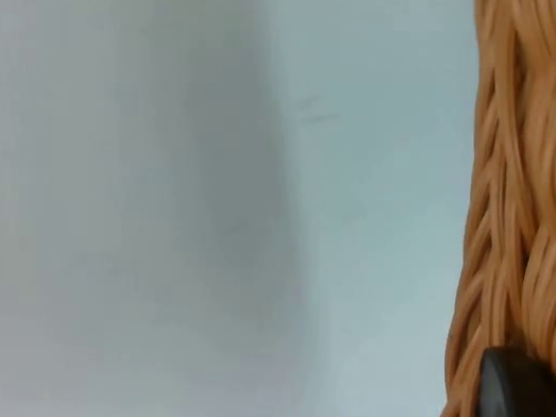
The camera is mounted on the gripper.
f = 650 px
depth order pixel (20, 311) vs pixel (326, 262) - farther: pixel (326, 262)
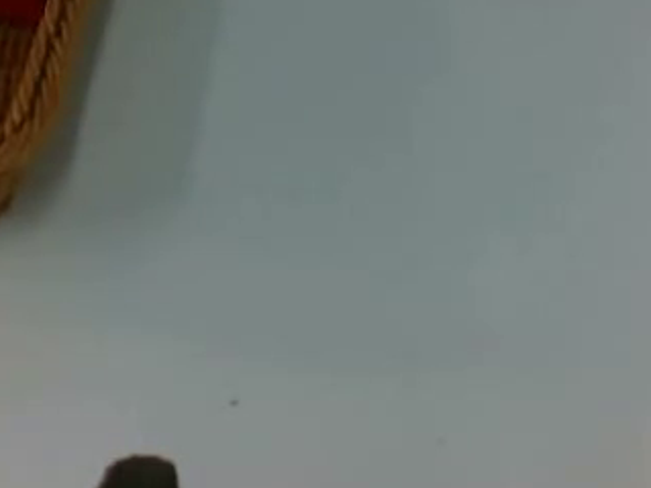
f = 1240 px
depth order pixel (437, 321) vs pixel (596, 52) - farther: pixel (596, 52)
